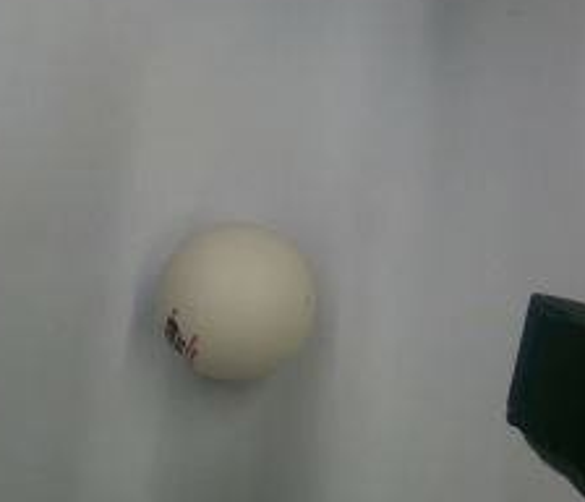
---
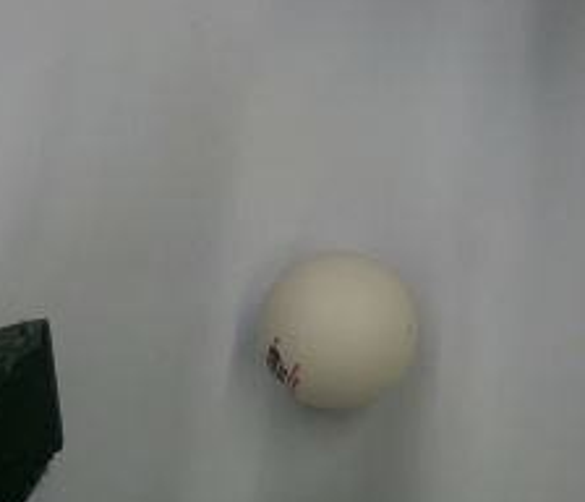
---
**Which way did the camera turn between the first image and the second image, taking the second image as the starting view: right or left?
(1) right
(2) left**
1

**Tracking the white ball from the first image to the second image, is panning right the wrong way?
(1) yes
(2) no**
2

